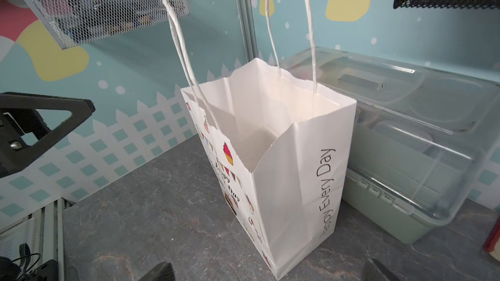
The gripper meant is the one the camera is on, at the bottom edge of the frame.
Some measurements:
- what's the forward distance to the bag at [275, 125] from the fingertips along the tool axis
- 31.1 cm.
- Sideways distance, fingertips to the bag at [275, 125]?
- Right: 1.4 cm.
